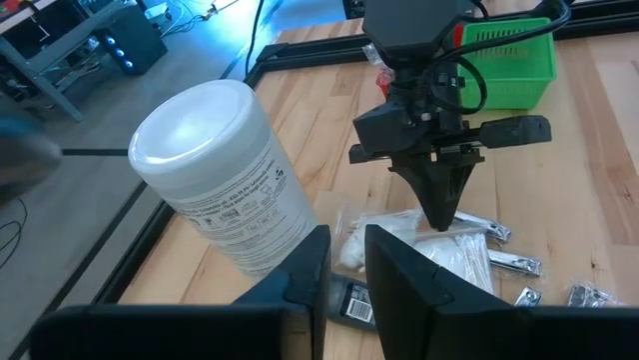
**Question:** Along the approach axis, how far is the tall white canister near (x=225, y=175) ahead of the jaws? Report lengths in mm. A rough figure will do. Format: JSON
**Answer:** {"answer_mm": 117}

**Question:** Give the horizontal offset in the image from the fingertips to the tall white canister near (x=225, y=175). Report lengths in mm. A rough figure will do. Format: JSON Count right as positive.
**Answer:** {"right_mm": -78}

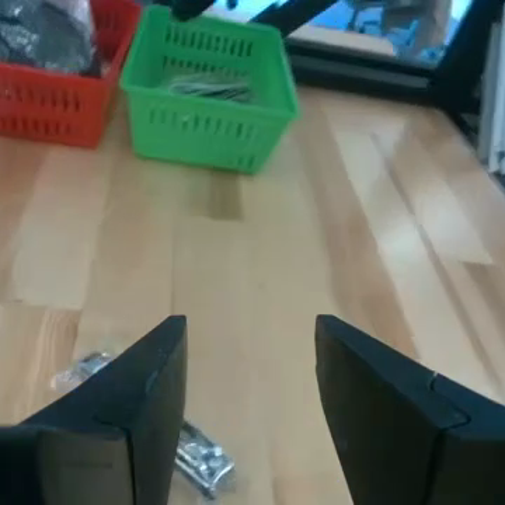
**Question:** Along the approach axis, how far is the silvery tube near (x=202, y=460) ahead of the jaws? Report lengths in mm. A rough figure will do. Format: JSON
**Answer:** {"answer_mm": 46}

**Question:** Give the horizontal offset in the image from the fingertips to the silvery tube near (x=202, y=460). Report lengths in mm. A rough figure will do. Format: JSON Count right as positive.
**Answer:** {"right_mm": -16}

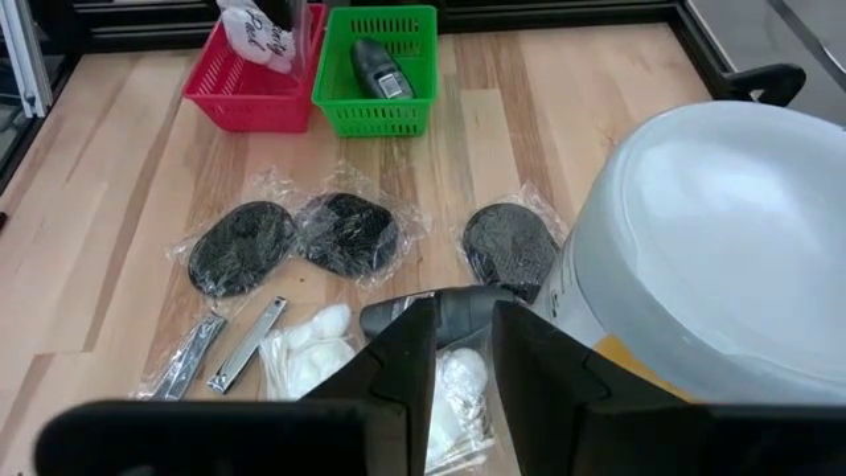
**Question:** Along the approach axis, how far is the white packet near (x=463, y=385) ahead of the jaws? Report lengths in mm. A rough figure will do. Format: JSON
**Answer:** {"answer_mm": 127}

